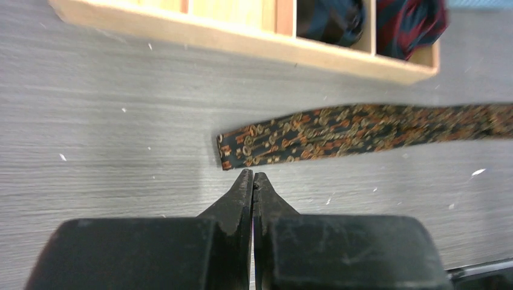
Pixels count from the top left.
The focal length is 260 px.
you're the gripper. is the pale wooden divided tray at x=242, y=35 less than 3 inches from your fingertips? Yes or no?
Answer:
no
